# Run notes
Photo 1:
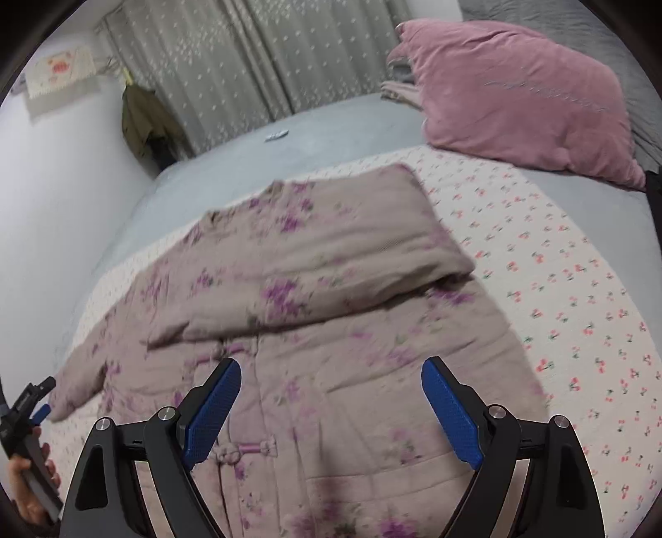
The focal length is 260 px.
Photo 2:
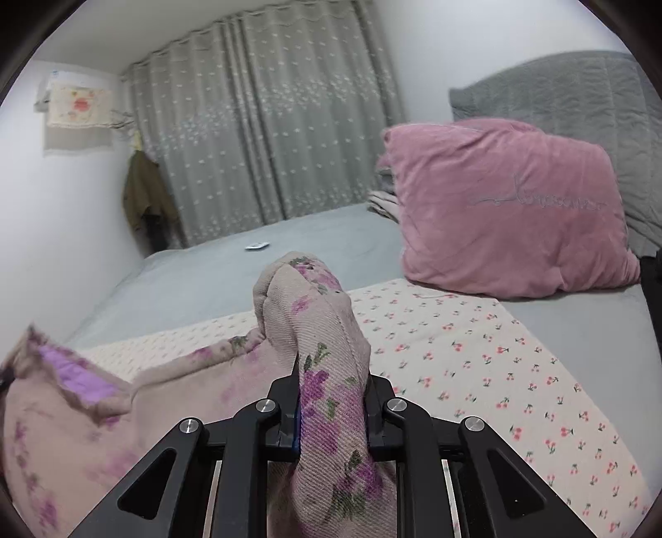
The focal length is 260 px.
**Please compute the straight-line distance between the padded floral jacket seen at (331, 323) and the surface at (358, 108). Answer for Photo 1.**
approximately 104.1 centimeters

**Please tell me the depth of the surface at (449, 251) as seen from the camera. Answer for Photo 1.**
approximately 22.3 centimeters

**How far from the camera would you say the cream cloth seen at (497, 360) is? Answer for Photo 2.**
approximately 26.2 centimeters

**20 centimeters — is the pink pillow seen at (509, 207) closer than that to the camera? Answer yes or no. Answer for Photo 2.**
no

